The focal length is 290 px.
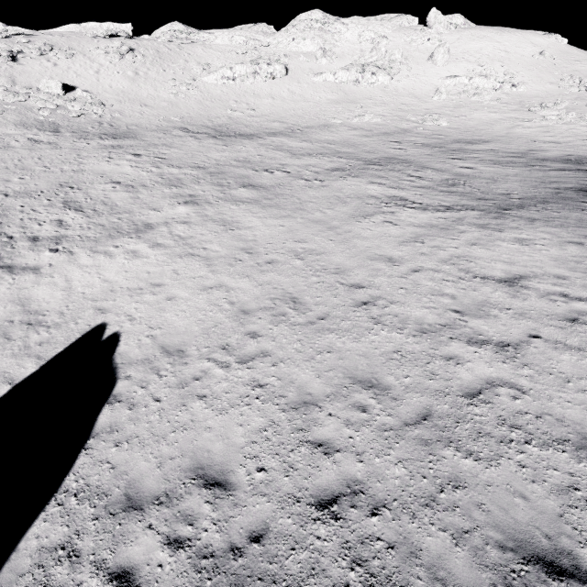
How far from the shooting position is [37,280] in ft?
39.6

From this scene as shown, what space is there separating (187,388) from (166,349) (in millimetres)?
1833

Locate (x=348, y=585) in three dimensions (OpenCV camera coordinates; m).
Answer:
(0.86, 4.62, 4.64)

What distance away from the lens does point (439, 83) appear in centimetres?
4197

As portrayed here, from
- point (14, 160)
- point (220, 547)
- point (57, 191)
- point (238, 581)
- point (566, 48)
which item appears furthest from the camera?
point (566, 48)

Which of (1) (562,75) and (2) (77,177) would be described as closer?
(2) (77,177)

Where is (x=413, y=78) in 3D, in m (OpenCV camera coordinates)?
(17.65, -31.72, 43.28)

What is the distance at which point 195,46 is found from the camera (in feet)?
156

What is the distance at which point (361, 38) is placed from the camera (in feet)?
167

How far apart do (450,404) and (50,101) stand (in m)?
44.2

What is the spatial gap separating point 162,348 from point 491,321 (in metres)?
10.1

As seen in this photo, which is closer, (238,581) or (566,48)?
(238,581)

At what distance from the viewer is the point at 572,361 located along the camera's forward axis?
724 cm

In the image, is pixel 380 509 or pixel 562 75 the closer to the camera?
pixel 380 509

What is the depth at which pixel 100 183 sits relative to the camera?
18.7 metres

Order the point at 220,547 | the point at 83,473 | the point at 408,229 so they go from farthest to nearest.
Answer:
the point at 408,229 → the point at 83,473 → the point at 220,547

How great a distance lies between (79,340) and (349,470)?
930 centimetres

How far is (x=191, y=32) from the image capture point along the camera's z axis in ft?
168

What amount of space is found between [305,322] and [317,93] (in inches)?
1707

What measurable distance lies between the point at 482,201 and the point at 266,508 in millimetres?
16921

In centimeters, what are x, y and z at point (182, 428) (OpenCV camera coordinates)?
(-272, 330, 715)

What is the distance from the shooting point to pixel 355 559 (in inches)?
193

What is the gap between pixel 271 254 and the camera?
13.0 metres
